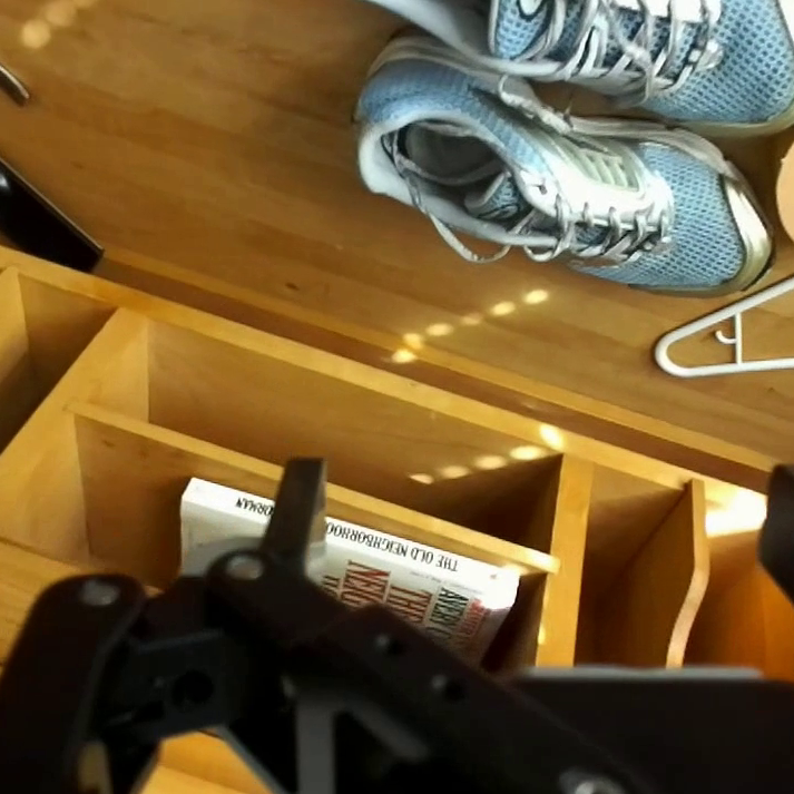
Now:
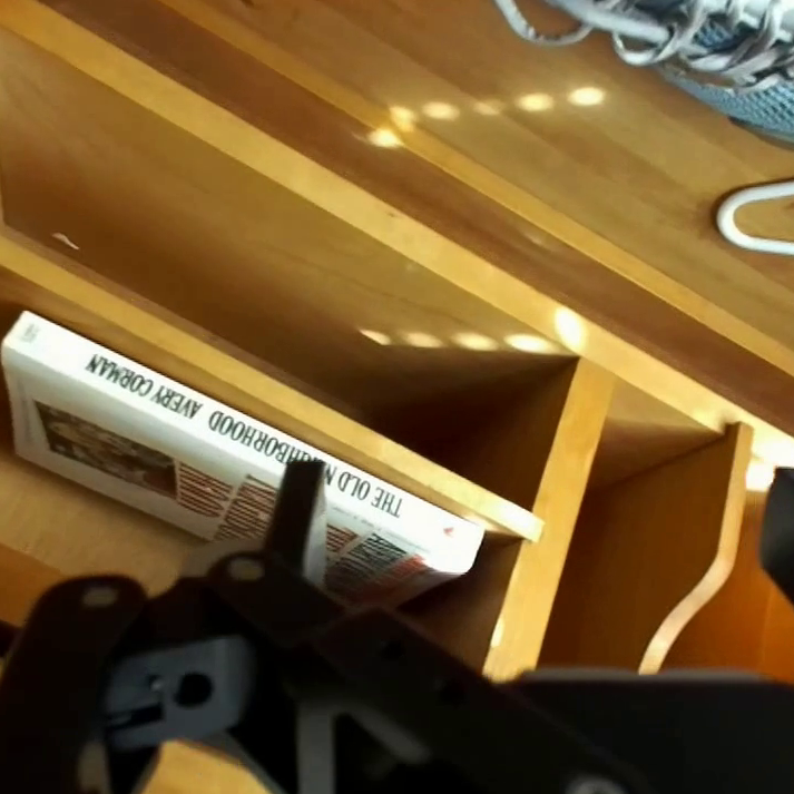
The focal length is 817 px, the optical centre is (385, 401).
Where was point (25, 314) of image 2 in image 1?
[192, 479]
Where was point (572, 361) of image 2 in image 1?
[559, 458]
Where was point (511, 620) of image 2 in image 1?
[549, 625]
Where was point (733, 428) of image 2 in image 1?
[688, 484]
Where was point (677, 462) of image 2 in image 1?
[662, 526]
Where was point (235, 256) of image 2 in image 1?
[314, 440]
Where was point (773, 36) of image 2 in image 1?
[620, 228]
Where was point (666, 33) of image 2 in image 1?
[555, 240]
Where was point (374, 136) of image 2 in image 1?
[396, 356]
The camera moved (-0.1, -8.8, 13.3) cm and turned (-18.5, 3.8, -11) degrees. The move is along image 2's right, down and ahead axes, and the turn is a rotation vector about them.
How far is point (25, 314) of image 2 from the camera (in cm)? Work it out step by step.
Same point in image 1: (192, 479)
Lens distortion: small
Without the rotation = (192, 479) rotated by (18.5, -3.8, 11) degrees = (141, 166)
Disparity in y = 166 - 314 = -148 px
Pixels from centre = 166 - 401 = -235 px
Depth = (focal length * move down - pixels from centre * move ahead) / disparity = (817 * (-8.8) - (-235) * 13.3) / (-148) = (-7189.6 - (-3125.5)) / (-148) = -4064.1 / (-148) = 27.5 cm
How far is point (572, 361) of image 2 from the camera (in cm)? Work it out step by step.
Same point in image 1: (559, 458)
Lens distortion: small
Without the rotation = (559, 458) rotated by (18.5, -3.8, 11) degrees = (518, 220)
Disparity in y = 220 - 361 = -141 px
Pixels from centre = 220 - 401 = -181 px
Depth = (focal length * move down - pixels from centre * move ahead) / disparity = (817 * (-8.8) - (-181) * 13.3) / (-141) = (-7189.6 - (-2407.3)) / (-141) = -4782.3 / (-141) = 33.9 cm
